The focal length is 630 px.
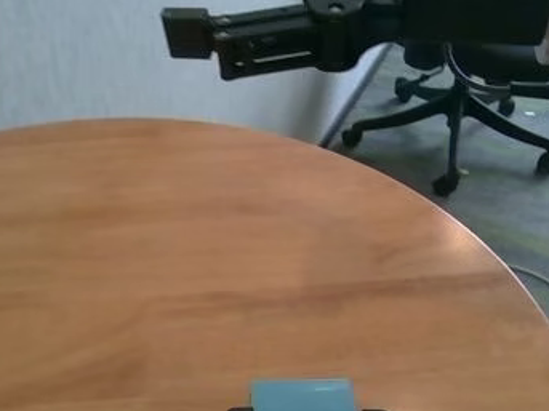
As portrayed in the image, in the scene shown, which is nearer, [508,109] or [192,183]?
[192,183]

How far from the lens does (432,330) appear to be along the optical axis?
1.206 feet

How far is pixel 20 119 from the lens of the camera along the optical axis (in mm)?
713

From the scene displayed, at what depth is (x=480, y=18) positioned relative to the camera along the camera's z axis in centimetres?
25.2

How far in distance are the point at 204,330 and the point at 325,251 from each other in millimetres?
105

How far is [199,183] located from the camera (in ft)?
1.611

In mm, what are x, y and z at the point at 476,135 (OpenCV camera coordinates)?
(649, -223, 2056)

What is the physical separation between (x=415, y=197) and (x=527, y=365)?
0.166m

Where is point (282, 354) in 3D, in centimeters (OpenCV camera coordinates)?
(0.5, 8.5, 35.3)

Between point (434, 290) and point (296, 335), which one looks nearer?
point (296, 335)

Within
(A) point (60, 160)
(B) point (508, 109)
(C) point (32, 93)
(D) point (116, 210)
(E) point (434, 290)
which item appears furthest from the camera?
(B) point (508, 109)

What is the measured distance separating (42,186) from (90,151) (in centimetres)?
5.7

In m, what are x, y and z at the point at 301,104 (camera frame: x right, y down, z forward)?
(0.072, -0.265, 1.713)

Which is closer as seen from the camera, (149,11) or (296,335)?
(296,335)

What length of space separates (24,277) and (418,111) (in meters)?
1.714

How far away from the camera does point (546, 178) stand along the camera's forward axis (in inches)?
73.20

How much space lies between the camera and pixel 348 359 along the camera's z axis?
13.78 inches

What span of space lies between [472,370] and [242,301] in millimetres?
142

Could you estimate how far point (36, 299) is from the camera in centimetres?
38.9

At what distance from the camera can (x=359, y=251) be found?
1.396ft

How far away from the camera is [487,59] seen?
1409 millimetres

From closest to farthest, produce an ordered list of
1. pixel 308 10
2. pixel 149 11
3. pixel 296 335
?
pixel 308 10 → pixel 296 335 → pixel 149 11

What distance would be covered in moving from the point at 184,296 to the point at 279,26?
201 millimetres
